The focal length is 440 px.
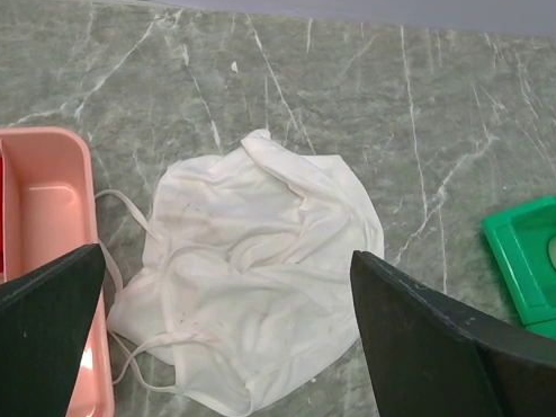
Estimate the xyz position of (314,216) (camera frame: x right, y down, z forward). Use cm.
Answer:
(3.6, 0.8, 44.5)

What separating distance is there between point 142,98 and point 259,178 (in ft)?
0.51

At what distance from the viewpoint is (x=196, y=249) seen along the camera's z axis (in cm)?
38.5

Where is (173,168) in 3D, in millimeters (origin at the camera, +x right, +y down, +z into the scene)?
(-103, -39, 428)

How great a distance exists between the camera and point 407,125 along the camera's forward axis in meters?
0.58

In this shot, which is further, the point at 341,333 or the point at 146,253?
the point at 341,333

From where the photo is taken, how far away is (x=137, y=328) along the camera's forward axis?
355mm

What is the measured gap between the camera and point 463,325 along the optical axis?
0.09 meters

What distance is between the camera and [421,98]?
609 mm

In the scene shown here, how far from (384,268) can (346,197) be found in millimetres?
351

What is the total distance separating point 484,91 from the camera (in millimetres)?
658

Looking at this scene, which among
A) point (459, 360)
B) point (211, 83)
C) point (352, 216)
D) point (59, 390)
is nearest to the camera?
point (459, 360)

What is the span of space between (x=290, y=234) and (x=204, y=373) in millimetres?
150

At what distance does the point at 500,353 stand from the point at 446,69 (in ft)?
2.17

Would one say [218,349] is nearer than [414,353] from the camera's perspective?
No

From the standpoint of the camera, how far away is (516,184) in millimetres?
601

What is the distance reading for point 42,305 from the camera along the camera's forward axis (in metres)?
0.10

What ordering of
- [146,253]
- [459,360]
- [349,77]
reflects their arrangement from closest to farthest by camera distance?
[459,360], [146,253], [349,77]

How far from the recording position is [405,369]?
10.1cm

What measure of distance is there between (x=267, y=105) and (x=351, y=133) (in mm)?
109

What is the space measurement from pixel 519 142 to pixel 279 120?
0.36 m

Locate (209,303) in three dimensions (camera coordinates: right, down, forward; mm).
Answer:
(-58, 81, 372)
